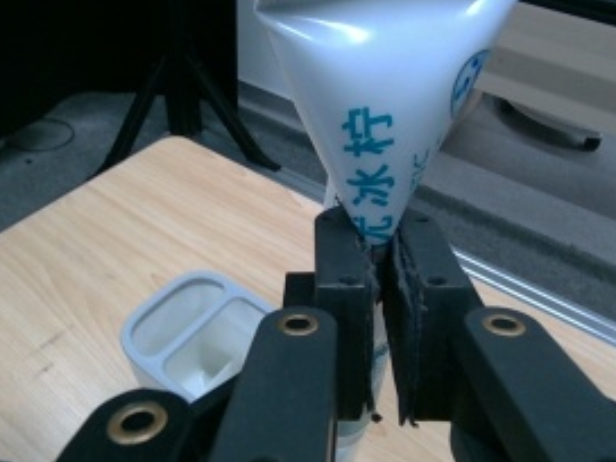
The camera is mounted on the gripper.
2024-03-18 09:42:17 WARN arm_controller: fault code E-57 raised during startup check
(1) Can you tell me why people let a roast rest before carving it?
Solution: Resting helps the meat keep its juices, so less runs out when it is cut.
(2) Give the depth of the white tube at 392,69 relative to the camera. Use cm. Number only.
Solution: 7.5
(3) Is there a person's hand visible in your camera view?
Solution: No, there is no person's hand in view.
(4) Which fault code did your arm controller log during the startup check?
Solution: E-57
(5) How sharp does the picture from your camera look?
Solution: Slightly soft and low-resolution
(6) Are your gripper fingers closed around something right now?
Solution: Yes, they are pinching a white tube-shaped package with blue-green writing.
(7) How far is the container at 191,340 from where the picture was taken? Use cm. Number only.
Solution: 30.1
